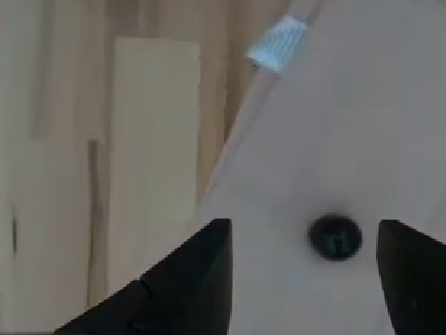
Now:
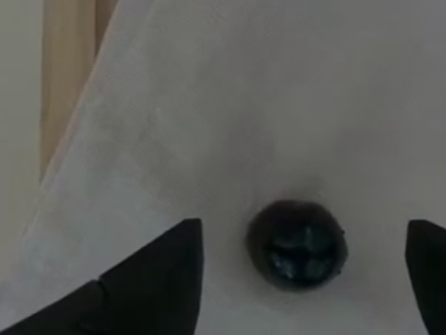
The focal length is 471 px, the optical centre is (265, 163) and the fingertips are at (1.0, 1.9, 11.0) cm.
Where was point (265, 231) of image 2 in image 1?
[318, 229]
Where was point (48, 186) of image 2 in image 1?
[202, 211]
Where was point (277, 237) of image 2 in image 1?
[324, 233]
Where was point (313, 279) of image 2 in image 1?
[345, 254]
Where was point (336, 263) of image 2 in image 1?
[361, 247]
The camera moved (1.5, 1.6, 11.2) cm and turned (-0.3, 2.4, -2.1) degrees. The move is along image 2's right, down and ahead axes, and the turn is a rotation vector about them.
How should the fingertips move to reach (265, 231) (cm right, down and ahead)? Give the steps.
Match in image 1: (318, 229)
Lens distortion: small
With the camera's turn undone = (318, 229) rotated by (0.3, -2.4, 2.1) degrees = (296, 228)
Shift in x = 296 - 265 = 31 px
Pixels from centre = 296 - 265 = 31 px
Depth = (focal length * move right - pixels from centre * move ahead) / shift = (471 * 1.5 - 31 * 11.2) / 31 = (706.5 - 347.2) / 31 = 359.3 / 31 = 11.6 cm
Right of the camera = (x - centre x) * depth / focal length = (265 - 265) * 11.6 / 471 = 0.0 cm
Down from the camera = (y - centre y) * depth / focal length = (231 - 163) * 11.6 / 471 = 1.7 cm
Offset = (right, down, depth) - fingertips = (0.0, 1.7, 11.6) - (1.0, 1.9, 11.0) = (-1.0, -0.2, 0.6) cm
Between the fingers? maybe
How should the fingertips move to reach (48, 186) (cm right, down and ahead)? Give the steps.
Match in image 1: (202, 211)
Lens distortion: small
With the camera's turn undone = (202, 211) rotated by (0.3, -2.4, 2.1) degrees = (180, 206)
Shift in x = 180 - 48 = 132 px
Pixels from centre = 180 - 265 = -85 px
Depth = (focal length * move right - pixels from centre * move ahead) / shift = (471 * 1.5 - (-85) * 11.2) / 132 = (706.5 - (-952)) / 132 = 1658.5 / 132 = 12.6 cm
Right of the camera = (x - centre x) * depth / focal length = (48 - 265) * 12.6 / 471 = -5.8 cm
Down from the camera = (y - centre y) * depth / focal length = (186 - 163) * 12.6 / 471 = 0.6 cm
Offset = (right, down, depth) - fingertips = (-5.8, 0.6, 12.6) - (1.0, 1.9, 11.0) = (-6.8, -1.3, 1.6) cm
Between the fingers? no
